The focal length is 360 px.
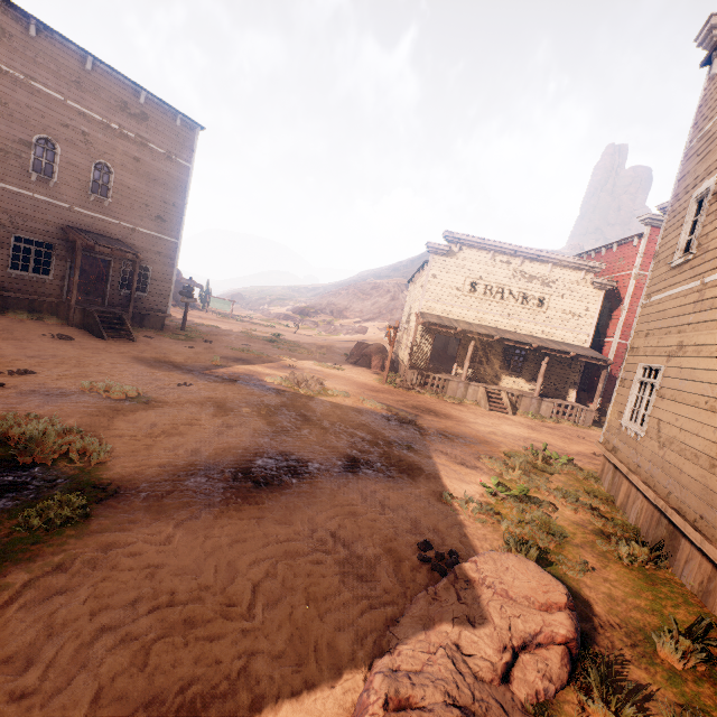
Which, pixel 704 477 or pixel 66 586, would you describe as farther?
pixel 704 477

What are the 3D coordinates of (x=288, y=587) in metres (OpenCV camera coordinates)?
(-0.75, 2.44, 3.82)

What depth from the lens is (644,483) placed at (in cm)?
690

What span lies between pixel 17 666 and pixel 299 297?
2965 inches

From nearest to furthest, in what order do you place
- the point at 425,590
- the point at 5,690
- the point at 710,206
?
1. the point at 5,690
2. the point at 425,590
3. the point at 710,206

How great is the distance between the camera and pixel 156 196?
18062 mm

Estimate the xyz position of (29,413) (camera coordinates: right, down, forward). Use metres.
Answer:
(-5.74, 0.97, 6.26)

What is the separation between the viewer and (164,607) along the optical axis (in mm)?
3268

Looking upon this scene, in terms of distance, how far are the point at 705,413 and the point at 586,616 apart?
3.79 metres

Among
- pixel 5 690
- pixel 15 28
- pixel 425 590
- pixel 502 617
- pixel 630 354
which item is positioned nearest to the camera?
pixel 5 690

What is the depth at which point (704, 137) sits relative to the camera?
27.7 ft

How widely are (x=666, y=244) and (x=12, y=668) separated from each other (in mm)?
13190

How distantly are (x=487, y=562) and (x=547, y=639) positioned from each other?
2.92 ft

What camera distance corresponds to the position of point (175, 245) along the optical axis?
19.4 metres

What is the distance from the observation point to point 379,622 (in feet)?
11.8

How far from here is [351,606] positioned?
147 inches

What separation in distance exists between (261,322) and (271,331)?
41.8 ft

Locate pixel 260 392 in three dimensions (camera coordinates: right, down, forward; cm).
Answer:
(-310, 108, 1133)

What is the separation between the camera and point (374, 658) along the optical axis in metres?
3.22

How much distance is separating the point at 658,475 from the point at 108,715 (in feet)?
27.4

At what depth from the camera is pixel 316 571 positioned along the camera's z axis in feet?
13.5

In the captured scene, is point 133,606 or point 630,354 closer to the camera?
point 133,606

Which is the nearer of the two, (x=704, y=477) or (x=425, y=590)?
(x=425, y=590)
